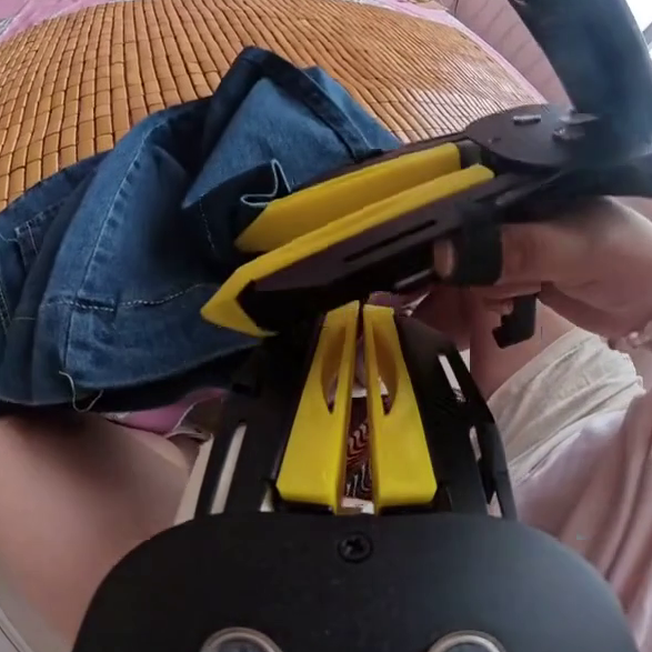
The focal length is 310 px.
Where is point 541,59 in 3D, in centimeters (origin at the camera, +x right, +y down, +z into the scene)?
(114.0, -146.4, 103.9)

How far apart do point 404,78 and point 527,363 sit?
0.628 metres

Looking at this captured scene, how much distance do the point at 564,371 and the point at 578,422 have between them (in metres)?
0.062

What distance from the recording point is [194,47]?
0.393 m

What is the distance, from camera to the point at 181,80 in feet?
1.173

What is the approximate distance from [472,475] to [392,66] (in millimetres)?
786

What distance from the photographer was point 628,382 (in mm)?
212

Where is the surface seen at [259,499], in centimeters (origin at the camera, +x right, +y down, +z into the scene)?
(-1.5, 3.8, 6.3)

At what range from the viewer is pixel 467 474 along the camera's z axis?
6.2cm

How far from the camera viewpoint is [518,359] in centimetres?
30.1

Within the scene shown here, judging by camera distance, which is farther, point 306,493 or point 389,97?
point 389,97

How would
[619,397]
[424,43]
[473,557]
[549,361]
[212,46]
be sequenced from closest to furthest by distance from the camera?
[473,557]
[619,397]
[549,361]
[212,46]
[424,43]

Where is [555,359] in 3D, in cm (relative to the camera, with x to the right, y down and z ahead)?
(23.8, 3.9, 27.0)

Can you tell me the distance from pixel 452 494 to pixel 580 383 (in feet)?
0.925

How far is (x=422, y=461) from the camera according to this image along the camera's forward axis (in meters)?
0.067

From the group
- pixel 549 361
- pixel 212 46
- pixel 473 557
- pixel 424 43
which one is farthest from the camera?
pixel 424 43

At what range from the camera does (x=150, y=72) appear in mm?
347

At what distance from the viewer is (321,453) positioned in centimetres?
7.1

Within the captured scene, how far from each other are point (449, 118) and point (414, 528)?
69.4 cm

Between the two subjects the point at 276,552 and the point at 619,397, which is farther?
the point at 619,397

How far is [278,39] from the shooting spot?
1.522 ft

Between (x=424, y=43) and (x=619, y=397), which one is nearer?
(x=619, y=397)

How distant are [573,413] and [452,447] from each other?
25.6cm
